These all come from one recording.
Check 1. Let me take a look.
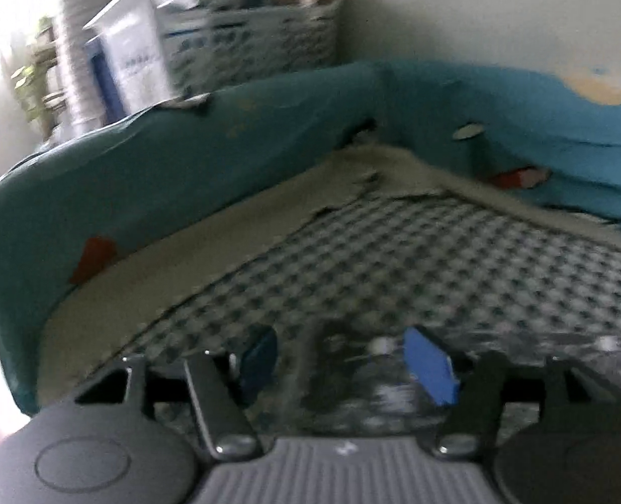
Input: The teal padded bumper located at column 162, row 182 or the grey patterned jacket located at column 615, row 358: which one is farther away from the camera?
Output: Of the teal padded bumper located at column 162, row 182 and the grey patterned jacket located at column 615, row 358, the more distant from the viewpoint is the teal padded bumper.
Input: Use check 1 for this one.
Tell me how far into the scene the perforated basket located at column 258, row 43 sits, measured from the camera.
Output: The camera is separated from the perforated basket located at column 258, row 43 by 49.5 centimetres.
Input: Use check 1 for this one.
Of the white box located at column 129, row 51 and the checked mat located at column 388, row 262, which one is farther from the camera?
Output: When the checked mat located at column 388, row 262 and the white box located at column 129, row 51 are compared by camera distance, the farther is the white box.
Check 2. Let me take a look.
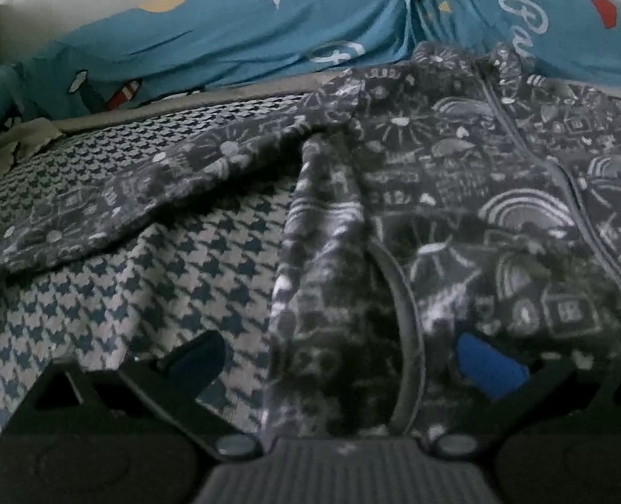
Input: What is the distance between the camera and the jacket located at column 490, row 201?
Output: The distance from the camera to the jacket located at column 490, row 201 is 22.9 centimetres.
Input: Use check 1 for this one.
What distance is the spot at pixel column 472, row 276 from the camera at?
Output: The depth of the spot at pixel column 472, row 276 is 32.1 centimetres.
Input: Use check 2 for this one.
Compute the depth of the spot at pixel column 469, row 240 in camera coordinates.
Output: The depth of the spot at pixel column 469, row 240 is 20.1 centimetres.
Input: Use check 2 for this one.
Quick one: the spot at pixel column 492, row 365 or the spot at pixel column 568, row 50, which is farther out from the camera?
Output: Of the two, the spot at pixel column 568, row 50 and the spot at pixel column 492, row 365, the farther is the spot at pixel column 568, row 50.
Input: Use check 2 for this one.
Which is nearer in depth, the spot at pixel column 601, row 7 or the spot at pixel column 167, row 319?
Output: Weighing the spot at pixel column 601, row 7 against the spot at pixel column 167, row 319 for camera distance, the nearer is the spot at pixel column 167, row 319.
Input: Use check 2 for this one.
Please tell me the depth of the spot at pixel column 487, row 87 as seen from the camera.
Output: The depth at the spot at pixel column 487, row 87 is 35.5 centimetres.
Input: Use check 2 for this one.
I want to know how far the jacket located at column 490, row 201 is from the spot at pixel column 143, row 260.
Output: The 3D distance between the jacket located at column 490, row 201 and the spot at pixel column 143, row 260 comes to 23.5 centimetres.
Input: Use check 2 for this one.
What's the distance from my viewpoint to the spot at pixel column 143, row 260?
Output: Along the camera's viewing axis, the spot at pixel column 143, row 260 is 23.4 centimetres out.
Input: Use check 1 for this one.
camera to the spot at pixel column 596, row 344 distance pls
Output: Seen from the camera, the spot at pixel column 596, row 344 lies at a depth of 21.7 centimetres.
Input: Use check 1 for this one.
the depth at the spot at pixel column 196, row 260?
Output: Relative to the camera, the spot at pixel column 196, row 260 sits at a depth of 37.1 centimetres.
